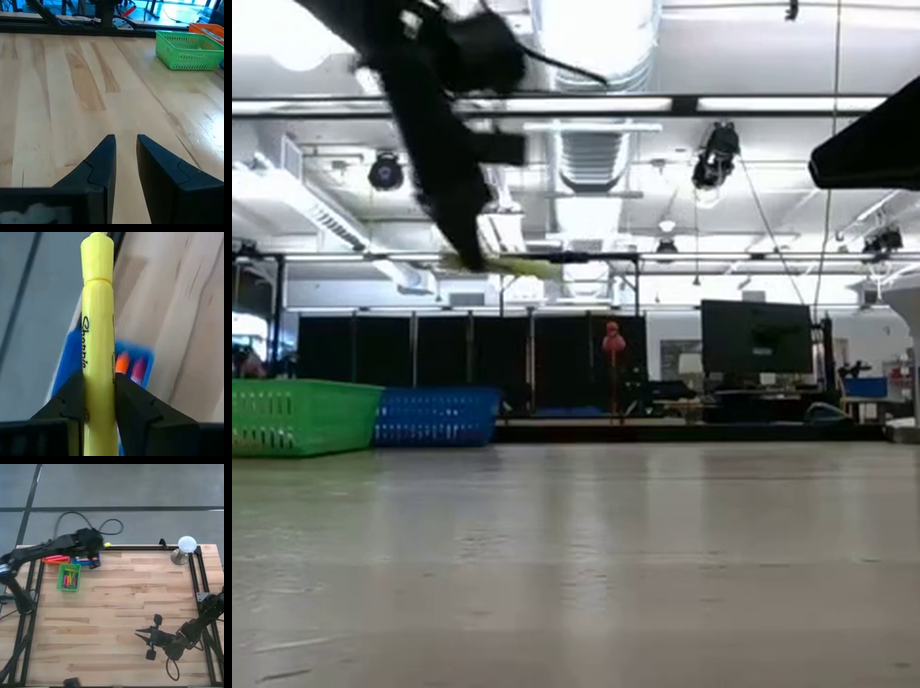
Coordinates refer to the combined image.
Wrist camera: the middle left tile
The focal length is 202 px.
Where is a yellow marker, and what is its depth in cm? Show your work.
Pixel: (98, 326)
Endpoints: (81, 344), (113, 344)
Size in pixels = 113 - 81 = 32 px
Actual size ~ 1.6 cm
Depth = focal length * actual size / size in pixels = 202 * 1.6 / 32 = 10.1 cm
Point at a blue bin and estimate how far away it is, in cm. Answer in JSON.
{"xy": [132, 350], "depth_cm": 25.1}
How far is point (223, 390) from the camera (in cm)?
22.9
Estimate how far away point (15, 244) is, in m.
1.590
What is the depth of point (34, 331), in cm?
143.7
